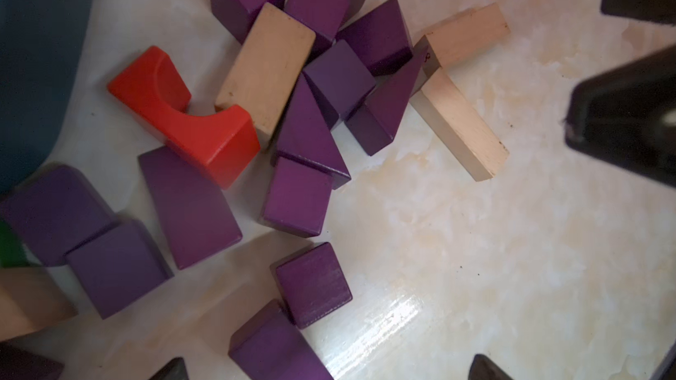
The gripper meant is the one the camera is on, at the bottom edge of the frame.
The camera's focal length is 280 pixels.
To line the gripper up with the orange block seen at (x=215, y=141), it should move 4.5 cm left and 6.1 cm up.
Compared with the fingertips, the purple cube seen at (x=270, y=352) sits off to the side by 2.5 cm left.
Projected onto the approach axis, the distance from the fingertips to the orange block seen at (x=215, y=141) comes to 5.1 cm.
To be level with the purple cube seen at (x=270, y=352), the gripper must still advance 2.3 cm.
